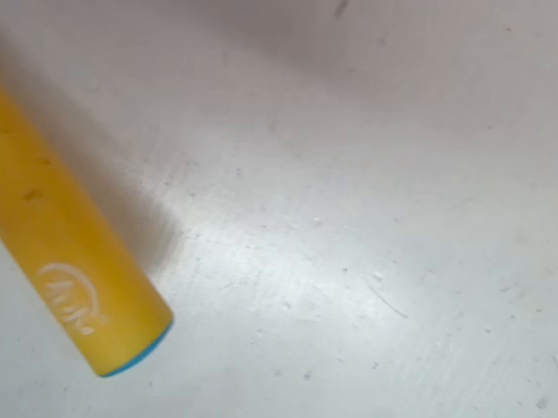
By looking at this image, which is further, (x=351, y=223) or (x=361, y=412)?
(x=361, y=412)

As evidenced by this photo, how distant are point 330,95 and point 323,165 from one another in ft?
0.074

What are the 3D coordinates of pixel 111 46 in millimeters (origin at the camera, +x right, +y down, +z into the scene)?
(-47, -44, 145)

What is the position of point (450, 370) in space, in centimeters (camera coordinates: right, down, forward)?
(7.7, 6.7, 21.0)

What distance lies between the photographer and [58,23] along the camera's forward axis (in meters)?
0.141

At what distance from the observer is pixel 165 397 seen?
191 millimetres

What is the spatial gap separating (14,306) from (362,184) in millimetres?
122

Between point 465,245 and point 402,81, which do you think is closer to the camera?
point 402,81

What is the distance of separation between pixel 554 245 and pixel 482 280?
0.034 meters

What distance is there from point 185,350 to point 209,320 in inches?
0.57

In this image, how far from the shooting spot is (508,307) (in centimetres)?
20.3

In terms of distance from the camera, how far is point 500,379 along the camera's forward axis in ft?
0.712

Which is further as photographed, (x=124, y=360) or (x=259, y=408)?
(x=259, y=408)

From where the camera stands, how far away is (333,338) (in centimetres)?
19.4

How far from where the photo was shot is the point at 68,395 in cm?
18.4

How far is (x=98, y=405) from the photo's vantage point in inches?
7.39

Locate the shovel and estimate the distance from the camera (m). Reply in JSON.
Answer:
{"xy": [19, 179], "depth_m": 0.128}

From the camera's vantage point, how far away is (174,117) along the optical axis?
155mm
